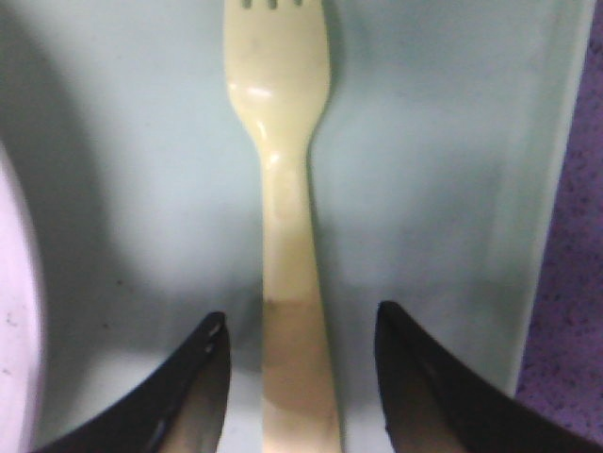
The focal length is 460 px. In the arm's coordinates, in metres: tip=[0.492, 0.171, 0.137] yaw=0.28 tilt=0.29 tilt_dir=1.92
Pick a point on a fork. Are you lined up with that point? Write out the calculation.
Fork: pixel (277, 68)
Going straight down, the gripper lands at: (310, 333)
Offset right in the image ≈ -0.006 m
Offset up in the image ≈ 0.069 m
Image right, in the arm's axes = (cos(yaw), sin(yaw)) = (cos(0.28), sin(0.28)) = (0.961, 0.276)
Image up, in the arm's axes = (-sin(yaw), cos(yaw)) = (-0.276, 0.961)
Move = offset right · image right + offset up · image up = -0.006 · (0.961, 0.276) + 0.069 · (-0.276, 0.961) = (-0.025, 0.065) m
Target = tip + move = (0.492, 0.171) + (-0.025, 0.065) = (0.467, 0.236) m
Distance to move = √((-0.025)² + 0.065²) = 0.070 m
Lined up (within 0.02 m)? 0.070 ≥ 0.02, so no
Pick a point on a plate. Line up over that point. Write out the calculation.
Plate: pixel (438, 148)
Going straight down, the gripper lands at: (310, 333)
Offset right in the image ≈ 0.037 m
Offset up in the image ≈ 0.049 m
Image right, in the arm's axes = (cos(yaw), sin(yaw)) = (cos(0.28), sin(0.28)) = (0.961, 0.276)
Image up, in the arm's axes = (-sin(yaw), cos(yaw)) = (-0.276, 0.961)
Move = offset right · image right + offset up · image up = 0.037 · (0.961, 0.276) + 0.049 · (-0.276, 0.961) = (0.022, 0.057) m
Target = tip + move = (0.492, 0.171) + (0.022, 0.057) = (0.514, 0.228) m
Distance to move = √(0.022² + 0.057²) = 0.061 m
Already lined up (within 0.02 m)? 0.061 ≥ 0.02, so no
